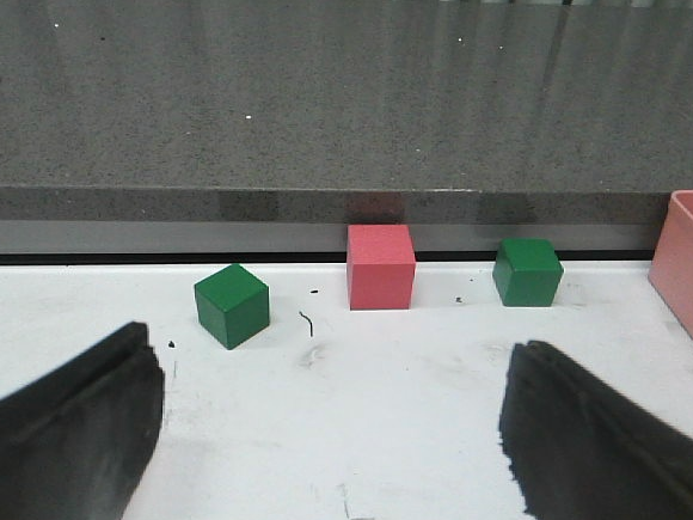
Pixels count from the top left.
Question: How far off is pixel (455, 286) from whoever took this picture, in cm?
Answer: Close to 61 centimetres.

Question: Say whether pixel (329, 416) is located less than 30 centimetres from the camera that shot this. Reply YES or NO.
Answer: NO

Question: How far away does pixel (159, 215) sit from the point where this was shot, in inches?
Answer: Pixel (159, 215) sits about 23 inches away.

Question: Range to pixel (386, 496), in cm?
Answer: Around 43 centimetres.

